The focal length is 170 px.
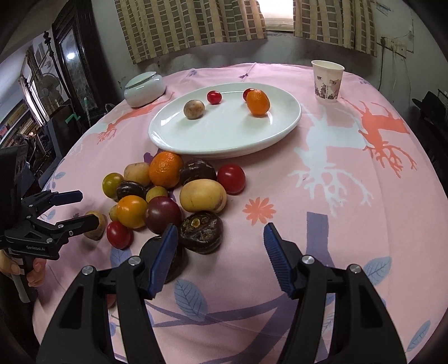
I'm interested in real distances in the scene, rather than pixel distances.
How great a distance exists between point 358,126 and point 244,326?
331 millimetres

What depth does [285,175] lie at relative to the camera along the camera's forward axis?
0.19 meters

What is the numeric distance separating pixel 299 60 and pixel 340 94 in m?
0.67

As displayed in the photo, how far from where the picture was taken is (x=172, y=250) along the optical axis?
0.10 meters

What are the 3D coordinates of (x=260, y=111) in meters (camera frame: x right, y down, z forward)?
(0.066, -0.122, 0.270)

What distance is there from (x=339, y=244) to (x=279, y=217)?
69mm

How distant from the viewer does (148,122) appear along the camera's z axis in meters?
0.35

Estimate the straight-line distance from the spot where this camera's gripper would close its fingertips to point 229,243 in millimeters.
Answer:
36

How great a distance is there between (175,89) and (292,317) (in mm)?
572

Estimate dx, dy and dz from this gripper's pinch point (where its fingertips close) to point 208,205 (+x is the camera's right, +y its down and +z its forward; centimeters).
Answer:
(-1.3, -1.6, 2.5)

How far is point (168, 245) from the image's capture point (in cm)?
9.7

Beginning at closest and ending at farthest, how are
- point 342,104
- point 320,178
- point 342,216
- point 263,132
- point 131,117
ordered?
point 342,216, point 320,178, point 263,132, point 342,104, point 131,117

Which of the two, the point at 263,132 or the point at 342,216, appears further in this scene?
the point at 263,132

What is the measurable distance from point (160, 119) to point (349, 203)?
1.067 ft

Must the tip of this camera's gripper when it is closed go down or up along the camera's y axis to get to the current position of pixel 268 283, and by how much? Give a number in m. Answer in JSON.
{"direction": "down", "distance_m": 0.050}

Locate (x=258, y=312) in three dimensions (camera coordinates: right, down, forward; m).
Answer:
(0.030, 0.108, 0.111)

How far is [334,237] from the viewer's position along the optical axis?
135mm

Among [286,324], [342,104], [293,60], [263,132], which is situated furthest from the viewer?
[293,60]

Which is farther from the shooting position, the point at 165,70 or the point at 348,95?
the point at 165,70

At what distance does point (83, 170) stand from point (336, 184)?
465 millimetres

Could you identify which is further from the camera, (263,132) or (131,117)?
(131,117)

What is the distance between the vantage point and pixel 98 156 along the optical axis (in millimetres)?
319

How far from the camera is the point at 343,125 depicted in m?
0.23

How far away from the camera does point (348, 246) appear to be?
4.89 inches

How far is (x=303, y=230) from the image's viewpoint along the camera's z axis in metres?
0.15

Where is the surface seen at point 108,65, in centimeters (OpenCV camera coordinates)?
(-99.3, -102.1, 99.1)

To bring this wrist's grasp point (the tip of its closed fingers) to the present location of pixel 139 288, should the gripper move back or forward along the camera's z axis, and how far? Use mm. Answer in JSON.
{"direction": "back", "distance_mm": 70}
